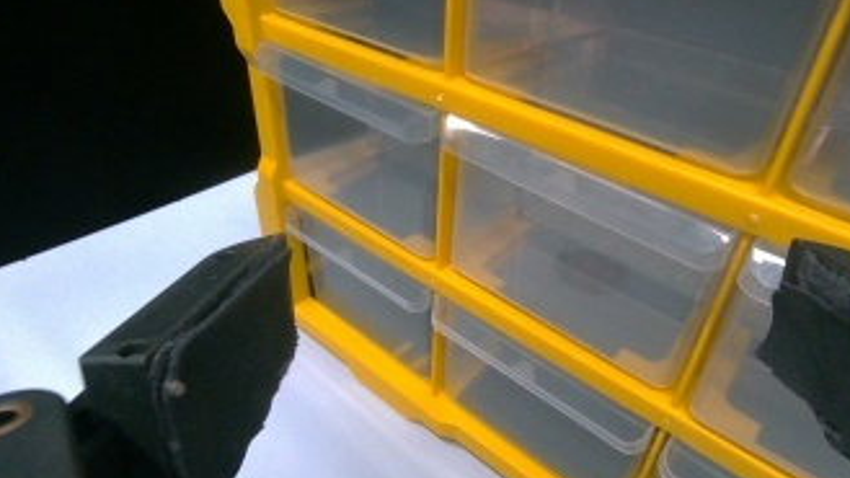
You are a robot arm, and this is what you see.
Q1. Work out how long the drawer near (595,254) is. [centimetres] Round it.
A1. about 11 centimetres

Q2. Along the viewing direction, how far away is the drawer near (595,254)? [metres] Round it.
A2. about 0.21 metres

